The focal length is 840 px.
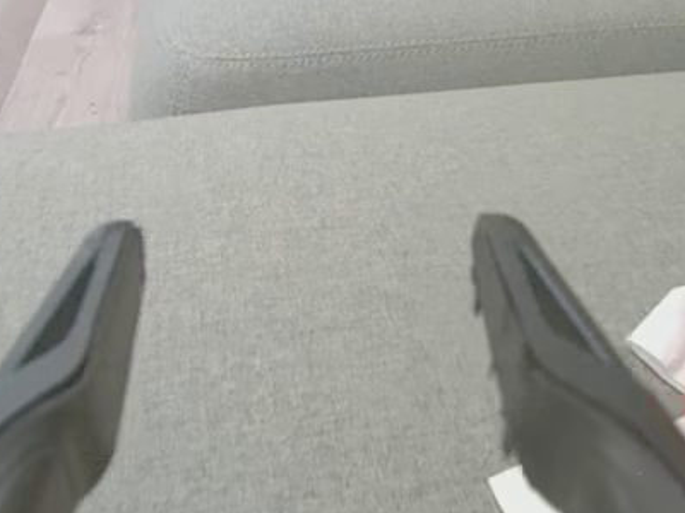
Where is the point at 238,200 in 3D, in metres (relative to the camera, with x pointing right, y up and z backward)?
(-0.047, 0.026, -0.378)

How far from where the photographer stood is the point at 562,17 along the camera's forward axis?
65.8 cm

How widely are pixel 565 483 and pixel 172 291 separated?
0.257 m

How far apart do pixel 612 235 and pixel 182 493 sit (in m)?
0.198

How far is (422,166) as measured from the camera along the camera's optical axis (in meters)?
0.397

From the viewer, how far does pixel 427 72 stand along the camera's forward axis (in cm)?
64.0

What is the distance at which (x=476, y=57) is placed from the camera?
64.4 cm

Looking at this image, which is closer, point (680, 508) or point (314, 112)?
point (680, 508)

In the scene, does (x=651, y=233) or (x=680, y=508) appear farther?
(x=651, y=233)

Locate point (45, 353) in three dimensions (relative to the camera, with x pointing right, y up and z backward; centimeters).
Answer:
(-3.2, -1.0, -8.9)

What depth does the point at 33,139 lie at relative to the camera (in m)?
0.449

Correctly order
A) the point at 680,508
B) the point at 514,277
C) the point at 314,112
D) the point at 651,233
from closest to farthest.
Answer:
the point at 680,508
the point at 514,277
the point at 651,233
the point at 314,112

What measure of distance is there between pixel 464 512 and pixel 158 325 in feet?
0.422

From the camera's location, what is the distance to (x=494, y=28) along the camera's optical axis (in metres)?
0.649

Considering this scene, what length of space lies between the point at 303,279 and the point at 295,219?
0.142 feet

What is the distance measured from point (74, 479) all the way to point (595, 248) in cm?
28.4

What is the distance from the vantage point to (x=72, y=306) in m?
0.094

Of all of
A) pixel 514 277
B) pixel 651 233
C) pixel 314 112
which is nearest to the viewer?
pixel 514 277

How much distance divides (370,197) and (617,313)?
11.9 centimetres

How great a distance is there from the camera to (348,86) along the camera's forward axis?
0.634 metres

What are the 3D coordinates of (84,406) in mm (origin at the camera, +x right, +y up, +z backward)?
(-25, -15, -82)

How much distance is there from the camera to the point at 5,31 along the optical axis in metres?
1.557
